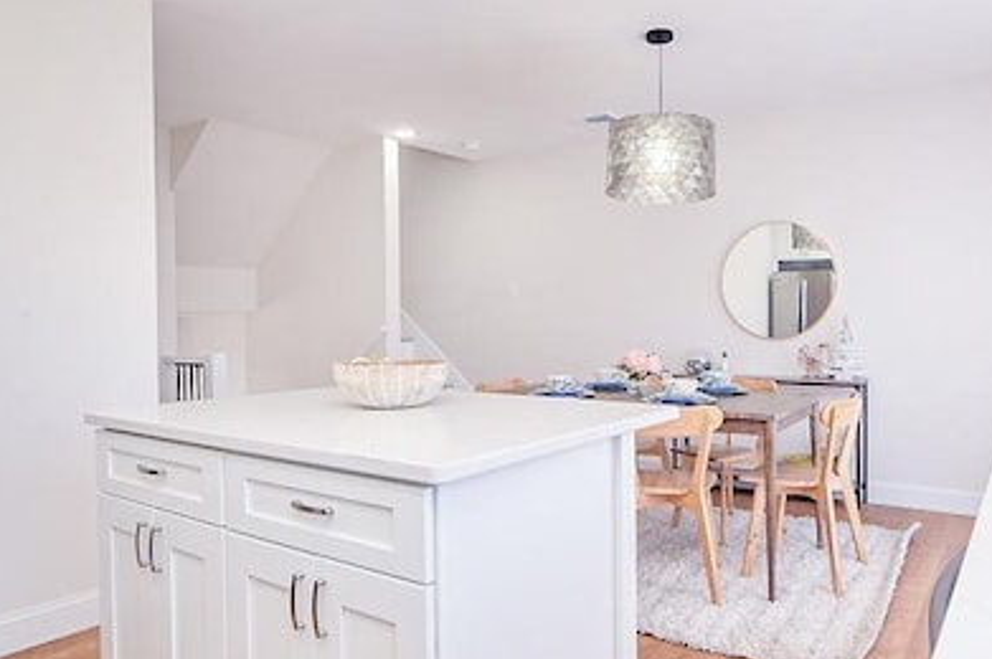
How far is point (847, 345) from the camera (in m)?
4.391
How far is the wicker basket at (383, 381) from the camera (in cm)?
185.3
